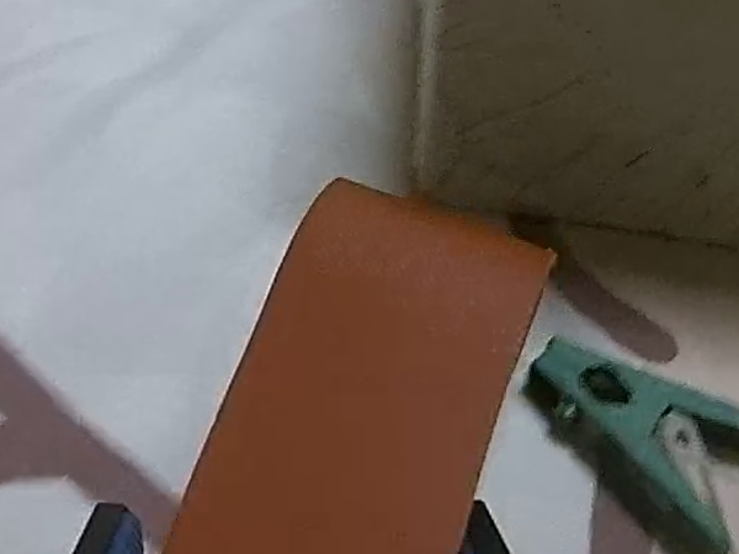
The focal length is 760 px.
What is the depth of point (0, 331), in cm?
14.0
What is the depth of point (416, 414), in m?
0.109
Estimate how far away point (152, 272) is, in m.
0.150
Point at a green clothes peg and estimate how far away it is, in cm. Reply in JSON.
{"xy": [621, 401], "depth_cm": 13.0}
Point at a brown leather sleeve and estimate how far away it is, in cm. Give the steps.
Location: (313, 545)
Endpoints: (201, 455), (460, 533)
Size in the image = √((460 − 201)² + (533 − 455)²) = 270 px
Actual size ≈ 4.0 cm
Depth = focal length × actual size / size in the image = 760 × 4.0 / 270 = 11.3 cm
